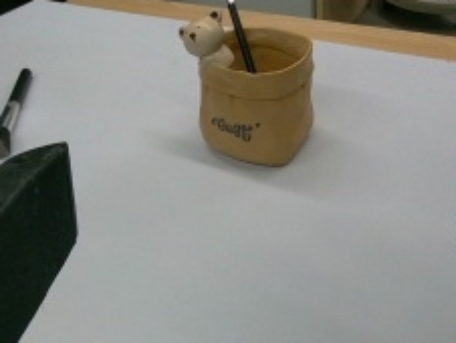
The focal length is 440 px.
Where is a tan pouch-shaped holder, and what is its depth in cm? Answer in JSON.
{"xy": [255, 118], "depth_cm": 28.7}
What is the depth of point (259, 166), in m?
0.316
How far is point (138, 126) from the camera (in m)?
0.375
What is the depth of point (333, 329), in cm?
21.3
